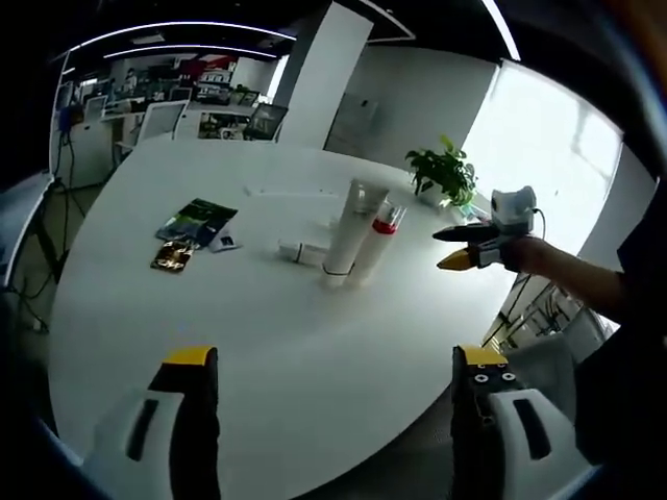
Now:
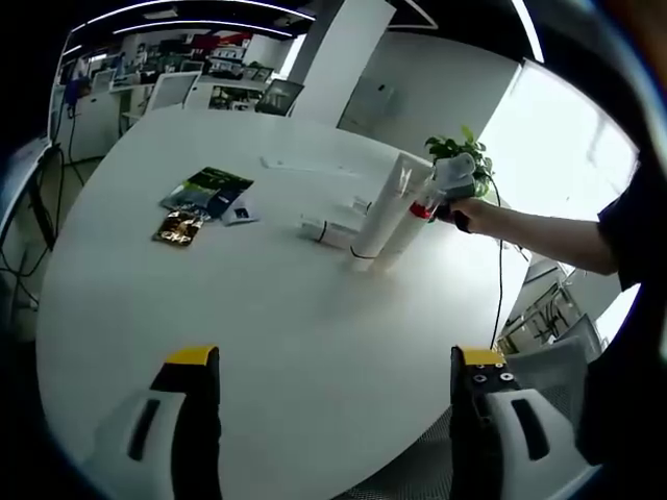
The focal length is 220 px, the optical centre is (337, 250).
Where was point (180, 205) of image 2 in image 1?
[173, 236]
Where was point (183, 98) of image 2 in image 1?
[173, 126]
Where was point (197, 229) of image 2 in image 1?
[189, 257]
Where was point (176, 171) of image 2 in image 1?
[168, 203]
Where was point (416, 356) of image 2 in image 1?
[390, 361]
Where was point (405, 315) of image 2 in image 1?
[380, 324]
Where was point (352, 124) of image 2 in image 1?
[340, 142]
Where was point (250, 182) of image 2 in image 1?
[234, 212]
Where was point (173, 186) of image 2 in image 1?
[166, 218]
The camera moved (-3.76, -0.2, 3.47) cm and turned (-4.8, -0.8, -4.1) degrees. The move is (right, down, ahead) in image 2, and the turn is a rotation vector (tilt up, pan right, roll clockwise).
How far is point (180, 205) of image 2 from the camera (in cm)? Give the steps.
Match in image 1: (173, 236)
Lens distortion: too large to triangulate
Estimated depth ≈ 28.1 cm
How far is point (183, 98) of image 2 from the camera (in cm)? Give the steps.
Match in image 1: (173, 126)
Lens distortion: too large to triangulate
Estimated depth ≈ 108.2 cm
